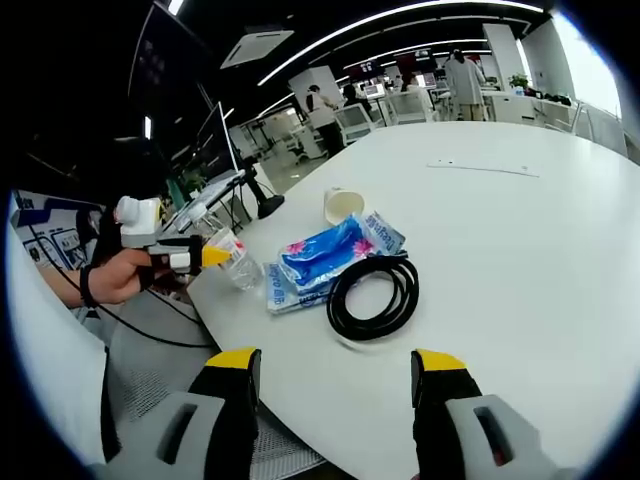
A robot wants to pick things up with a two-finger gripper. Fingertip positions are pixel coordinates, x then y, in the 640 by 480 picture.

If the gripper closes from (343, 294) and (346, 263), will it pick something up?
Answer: No

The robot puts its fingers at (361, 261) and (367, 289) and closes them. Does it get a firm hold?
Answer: Yes

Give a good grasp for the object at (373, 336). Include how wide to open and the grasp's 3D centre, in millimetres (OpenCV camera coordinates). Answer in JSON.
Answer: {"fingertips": [[370, 301], [426, 326]], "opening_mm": 74, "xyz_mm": [73, 68, 216]}

